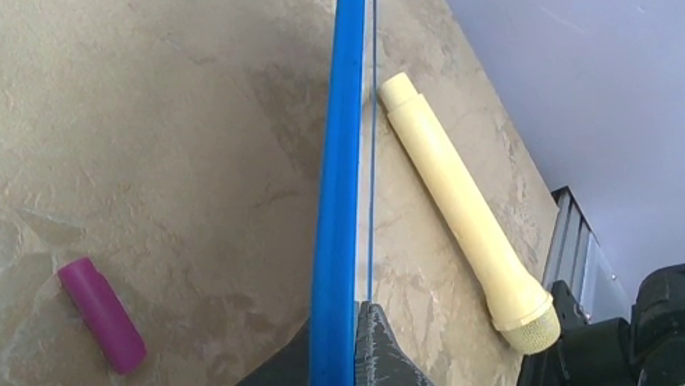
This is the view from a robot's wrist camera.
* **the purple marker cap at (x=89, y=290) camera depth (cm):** 18.3
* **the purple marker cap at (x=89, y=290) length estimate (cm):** 4.1
